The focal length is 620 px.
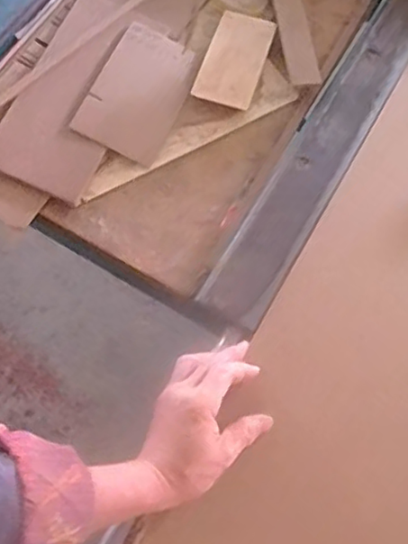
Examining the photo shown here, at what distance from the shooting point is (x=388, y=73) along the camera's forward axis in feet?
2.478

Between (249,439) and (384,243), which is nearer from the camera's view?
(249,439)

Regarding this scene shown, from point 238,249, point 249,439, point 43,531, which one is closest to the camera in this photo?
point 43,531

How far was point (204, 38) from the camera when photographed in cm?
79.5

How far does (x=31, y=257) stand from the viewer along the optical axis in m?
1.490

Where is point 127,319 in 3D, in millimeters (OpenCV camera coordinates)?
(-181, 111, 1467)

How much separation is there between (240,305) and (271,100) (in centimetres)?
27.8

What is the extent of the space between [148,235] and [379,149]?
0.923 feet

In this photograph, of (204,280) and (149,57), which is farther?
(149,57)

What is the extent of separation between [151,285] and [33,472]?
289 mm

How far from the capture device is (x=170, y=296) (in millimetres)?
672

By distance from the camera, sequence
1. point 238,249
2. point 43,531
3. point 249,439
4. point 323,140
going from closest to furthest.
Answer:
point 43,531
point 249,439
point 238,249
point 323,140

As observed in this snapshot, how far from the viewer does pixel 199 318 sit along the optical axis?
65.5cm

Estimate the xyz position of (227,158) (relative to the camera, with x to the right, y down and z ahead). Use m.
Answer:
(0.027, -0.134, 0.741)

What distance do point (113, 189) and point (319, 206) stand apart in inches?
9.15

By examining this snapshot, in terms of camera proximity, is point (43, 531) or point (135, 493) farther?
point (135, 493)

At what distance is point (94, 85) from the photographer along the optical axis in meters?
0.734

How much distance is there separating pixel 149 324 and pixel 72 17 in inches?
32.02

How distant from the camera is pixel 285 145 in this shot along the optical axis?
74.1 cm

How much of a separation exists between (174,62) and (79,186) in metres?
0.204

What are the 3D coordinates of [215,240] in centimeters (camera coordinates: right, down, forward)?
(1.3, -3.6, 69.4)

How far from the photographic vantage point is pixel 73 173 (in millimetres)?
702

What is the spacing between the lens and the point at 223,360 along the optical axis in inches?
22.71
